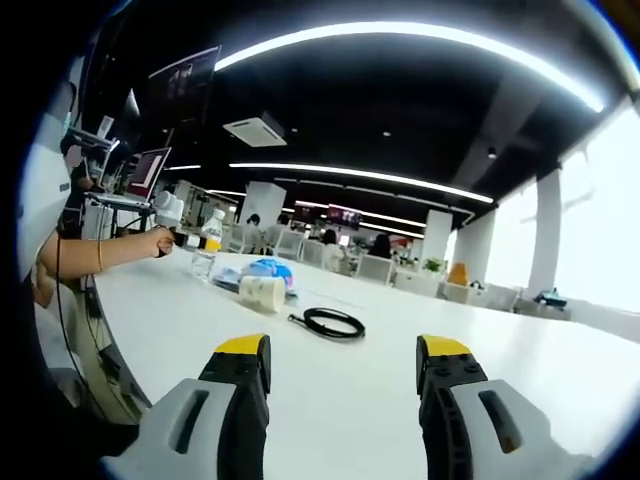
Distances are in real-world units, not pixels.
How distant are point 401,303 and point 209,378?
0.815 meters

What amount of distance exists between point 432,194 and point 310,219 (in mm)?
3300

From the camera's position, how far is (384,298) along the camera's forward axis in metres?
0.827

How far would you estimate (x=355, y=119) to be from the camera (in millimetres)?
3150

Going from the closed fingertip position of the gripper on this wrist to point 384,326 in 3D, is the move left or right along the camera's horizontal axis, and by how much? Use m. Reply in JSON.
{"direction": "right", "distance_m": 0.098}

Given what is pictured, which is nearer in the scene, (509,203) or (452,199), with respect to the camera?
(509,203)

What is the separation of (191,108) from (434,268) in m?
6.074

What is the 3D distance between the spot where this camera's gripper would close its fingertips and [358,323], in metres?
0.321

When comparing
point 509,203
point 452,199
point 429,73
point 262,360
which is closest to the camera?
point 262,360

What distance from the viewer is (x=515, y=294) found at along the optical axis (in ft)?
7.005

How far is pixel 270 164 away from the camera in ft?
16.297

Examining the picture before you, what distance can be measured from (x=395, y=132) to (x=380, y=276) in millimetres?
2467

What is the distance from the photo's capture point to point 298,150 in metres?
4.508

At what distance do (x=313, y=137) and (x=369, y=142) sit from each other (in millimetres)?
1133

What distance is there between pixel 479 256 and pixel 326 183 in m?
4.406

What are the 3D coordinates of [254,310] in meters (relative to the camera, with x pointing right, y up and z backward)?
(-0.170, -0.135, -0.384)

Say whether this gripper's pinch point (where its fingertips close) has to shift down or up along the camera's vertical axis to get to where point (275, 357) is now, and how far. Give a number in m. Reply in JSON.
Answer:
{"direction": "down", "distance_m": 0.097}

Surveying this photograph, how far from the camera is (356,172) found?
4.766m

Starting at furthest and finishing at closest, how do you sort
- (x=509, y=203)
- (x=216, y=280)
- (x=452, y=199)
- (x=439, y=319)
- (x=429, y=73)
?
1. (x=452, y=199)
2. (x=509, y=203)
3. (x=429, y=73)
4. (x=439, y=319)
5. (x=216, y=280)

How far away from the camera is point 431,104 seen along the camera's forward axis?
7.704 ft

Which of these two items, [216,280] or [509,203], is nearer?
[216,280]

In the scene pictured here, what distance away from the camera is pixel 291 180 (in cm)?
560.4

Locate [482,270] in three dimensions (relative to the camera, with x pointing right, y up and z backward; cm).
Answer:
(328.8, -64.0, -407.1)

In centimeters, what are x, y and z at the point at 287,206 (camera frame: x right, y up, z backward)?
(-142.1, 98.9, -562.7)

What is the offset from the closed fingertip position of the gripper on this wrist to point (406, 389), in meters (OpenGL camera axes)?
(0.077, -0.140, -0.095)

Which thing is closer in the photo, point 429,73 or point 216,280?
point 216,280

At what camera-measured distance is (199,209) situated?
4.963 meters
